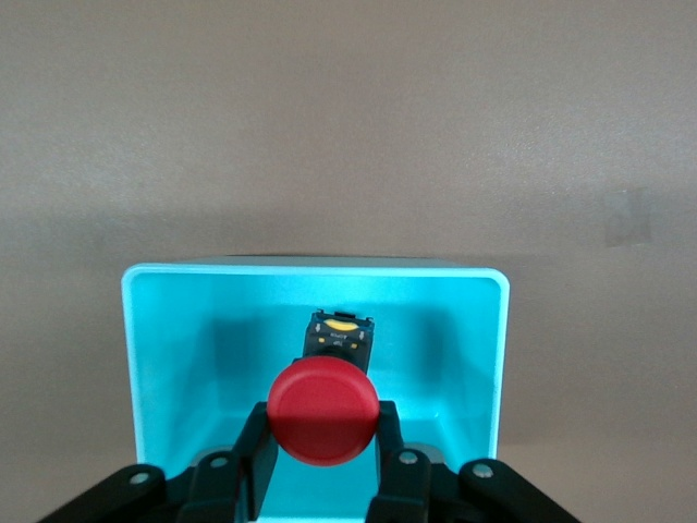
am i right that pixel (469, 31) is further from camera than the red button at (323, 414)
yes
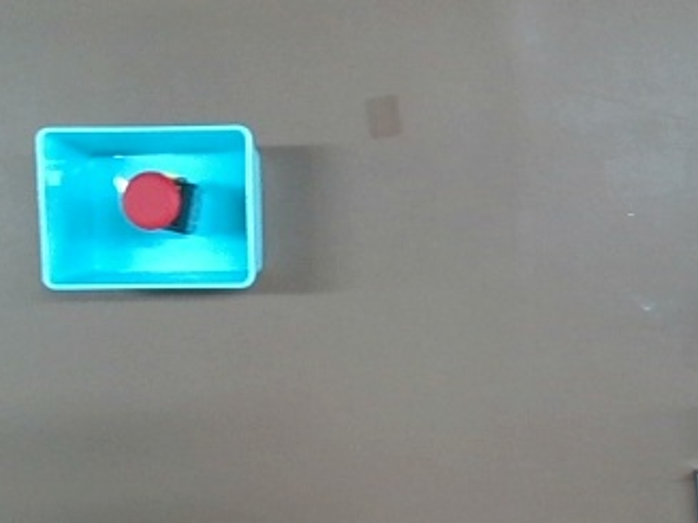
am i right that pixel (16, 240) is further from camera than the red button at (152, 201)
yes
